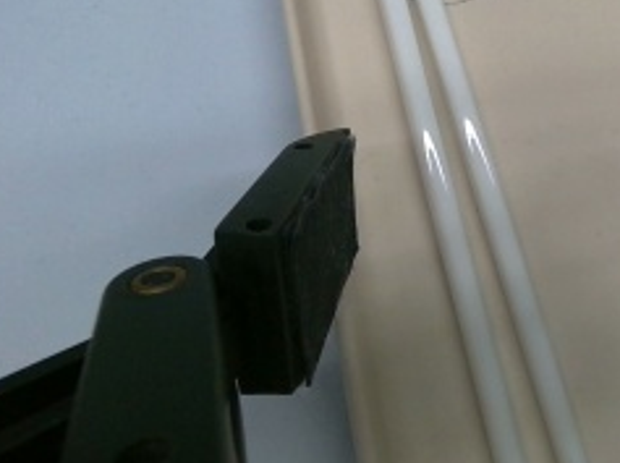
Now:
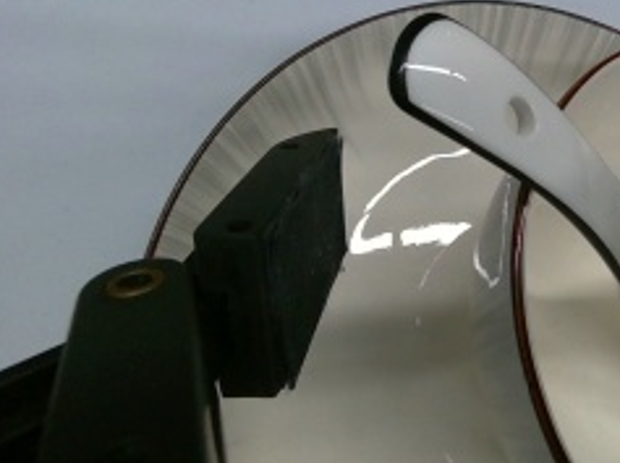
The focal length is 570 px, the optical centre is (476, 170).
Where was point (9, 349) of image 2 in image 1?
out of view
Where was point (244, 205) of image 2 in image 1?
on the gripper
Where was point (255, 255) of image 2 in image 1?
on the gripper
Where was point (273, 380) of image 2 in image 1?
on the gripper
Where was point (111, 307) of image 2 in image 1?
on the gripper
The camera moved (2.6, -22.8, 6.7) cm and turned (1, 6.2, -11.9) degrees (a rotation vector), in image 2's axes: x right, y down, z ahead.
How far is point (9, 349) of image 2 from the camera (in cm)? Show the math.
Match in image 1: out of view, so can't triangulate
Depth by eye ≈ 12.7 cm
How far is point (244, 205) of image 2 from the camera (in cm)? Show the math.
Match in image 1: it moves with the camera, so can't triangulate
Depth by eye ≈ 7.5 cm
